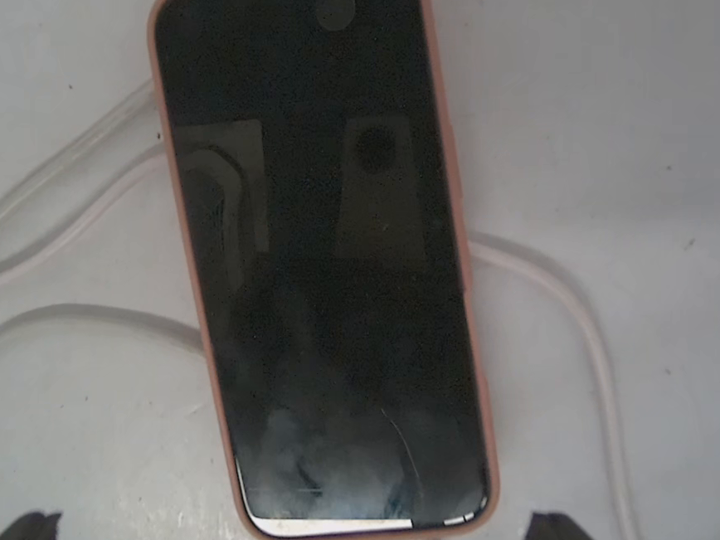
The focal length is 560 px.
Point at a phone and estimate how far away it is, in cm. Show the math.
Position in the image: (291, 43)
Edge pixels: (190, 267), (462, 223)
Size in the image = √((462 - 190)² + (267 - 223)²) = 276 px
Real size ≈ 7.3 cm
Distance from the camera = focal length × real size / size in the image = 560 × 7.3 / 276 = 14.8 cm
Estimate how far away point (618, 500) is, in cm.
15.6
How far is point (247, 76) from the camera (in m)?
0.146
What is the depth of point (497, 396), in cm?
15.9
